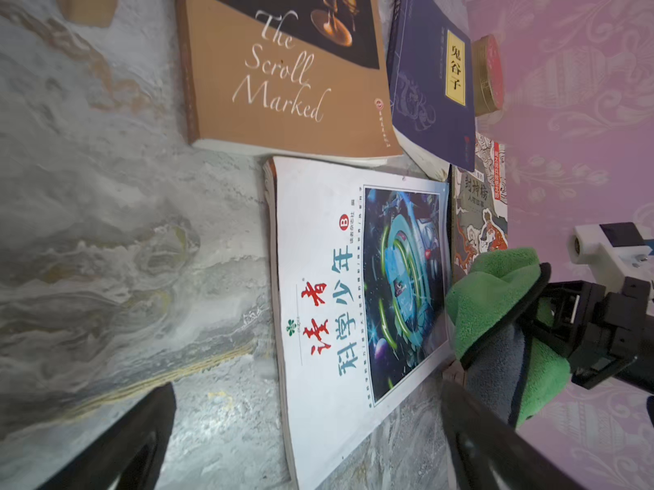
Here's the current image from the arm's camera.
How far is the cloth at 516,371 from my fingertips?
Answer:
23.3 centimetres
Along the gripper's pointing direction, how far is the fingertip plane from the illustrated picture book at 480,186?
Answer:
35.1 centimetres
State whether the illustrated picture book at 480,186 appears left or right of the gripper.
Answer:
Right
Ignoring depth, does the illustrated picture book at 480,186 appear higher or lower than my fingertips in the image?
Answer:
Higher
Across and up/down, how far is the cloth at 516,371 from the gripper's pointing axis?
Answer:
Right: 17.9 centimetres / down: 11.1 centimetres
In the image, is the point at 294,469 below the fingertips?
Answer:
Yes
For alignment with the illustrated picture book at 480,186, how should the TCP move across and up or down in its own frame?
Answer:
Right: 26.7 centimetres / down: 3.3 centimetres
